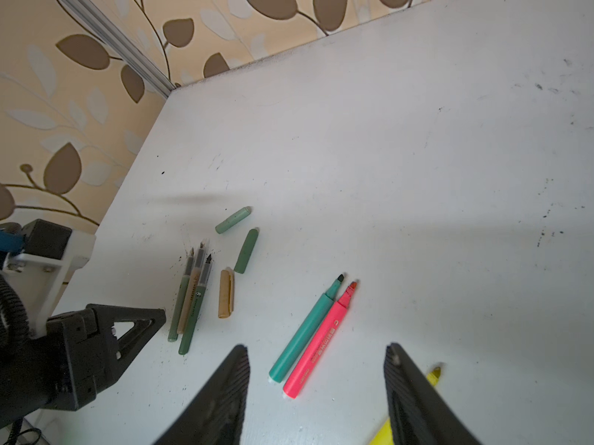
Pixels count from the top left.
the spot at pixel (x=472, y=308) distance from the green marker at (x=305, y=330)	15.8 cm.
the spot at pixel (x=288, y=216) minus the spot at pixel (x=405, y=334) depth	12.1 cm.
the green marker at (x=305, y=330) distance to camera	26.3 cm.
